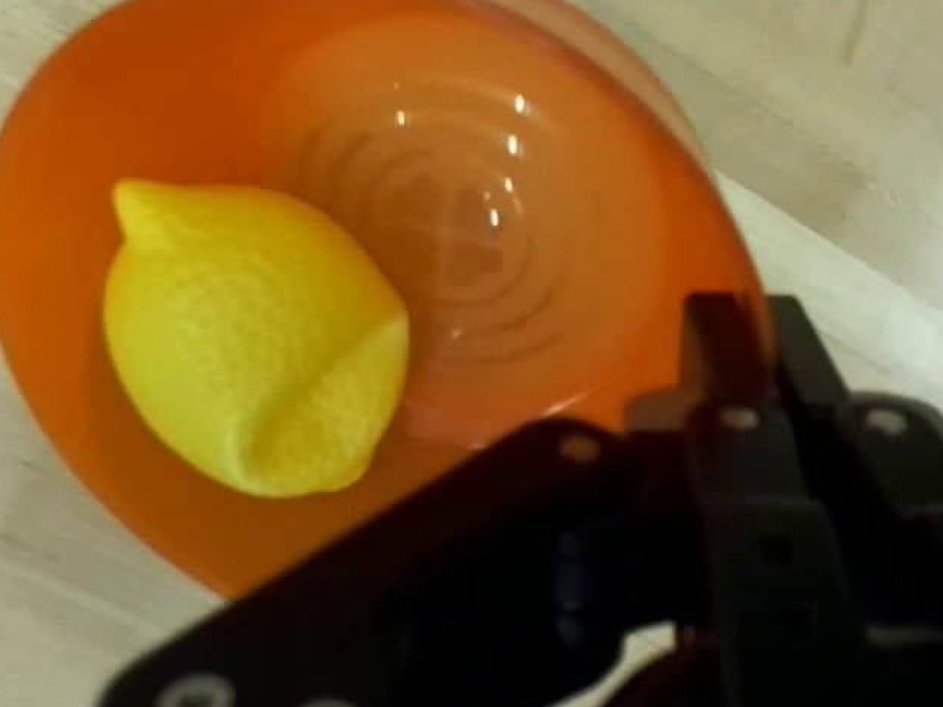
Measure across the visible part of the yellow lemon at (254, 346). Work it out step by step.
Actual size ~ 4.9 cm
Endpoints: (241, 492), (268, 190)
Size in the image = sqrt((268 - 241)**2 + (492 - 190)**2) = 303 px
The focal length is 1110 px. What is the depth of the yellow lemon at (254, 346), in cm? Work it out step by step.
Depth = focal length * actual size / size in the image = 1110 * 4.9 / 303 = 18.0 cm
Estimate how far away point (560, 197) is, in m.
0.193
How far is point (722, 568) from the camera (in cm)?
9.3
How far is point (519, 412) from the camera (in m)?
0.209
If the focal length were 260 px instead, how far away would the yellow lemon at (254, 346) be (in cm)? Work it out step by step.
Depth = focal length * actual size / size in the image = 260 * 4.9 / 303 = 4.2 cm
